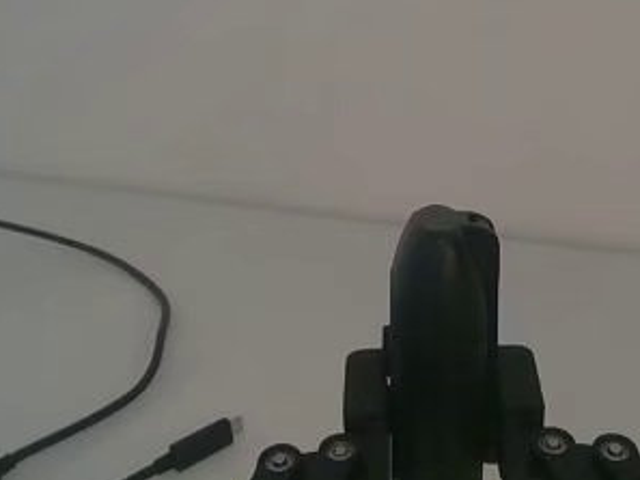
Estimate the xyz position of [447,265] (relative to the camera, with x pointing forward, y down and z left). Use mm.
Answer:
(151, 5, -23)

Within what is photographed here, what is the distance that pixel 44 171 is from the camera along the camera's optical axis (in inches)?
26.60

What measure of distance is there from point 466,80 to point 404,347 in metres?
0.40

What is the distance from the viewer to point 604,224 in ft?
1.77

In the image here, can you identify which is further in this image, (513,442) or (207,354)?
(207,354)

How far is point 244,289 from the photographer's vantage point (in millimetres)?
485

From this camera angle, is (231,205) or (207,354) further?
(231,205)

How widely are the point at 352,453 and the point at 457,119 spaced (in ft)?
1.38

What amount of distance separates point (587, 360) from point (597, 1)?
0.22m

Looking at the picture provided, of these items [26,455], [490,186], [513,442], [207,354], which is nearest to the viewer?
[513,442]

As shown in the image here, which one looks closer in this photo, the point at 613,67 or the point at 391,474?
the point at 391,474

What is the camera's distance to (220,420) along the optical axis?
1.197 ft

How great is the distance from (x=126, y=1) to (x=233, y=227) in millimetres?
175

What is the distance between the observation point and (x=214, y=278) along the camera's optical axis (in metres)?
0.50

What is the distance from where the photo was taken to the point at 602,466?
141 mm

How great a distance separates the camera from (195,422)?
38.1cm

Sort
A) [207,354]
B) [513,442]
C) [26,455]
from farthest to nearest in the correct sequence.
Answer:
1. [207,354]
2. [26,455]
3. [513,442]

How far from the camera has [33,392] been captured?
40.7 cm

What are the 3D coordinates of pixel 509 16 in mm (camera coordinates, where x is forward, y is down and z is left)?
(501, -136, -115)

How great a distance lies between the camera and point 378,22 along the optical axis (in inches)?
20.93

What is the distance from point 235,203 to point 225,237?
89mm

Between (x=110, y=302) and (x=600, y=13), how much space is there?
1.064 ft

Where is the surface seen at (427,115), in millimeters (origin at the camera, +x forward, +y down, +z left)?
(550, -82, -71)
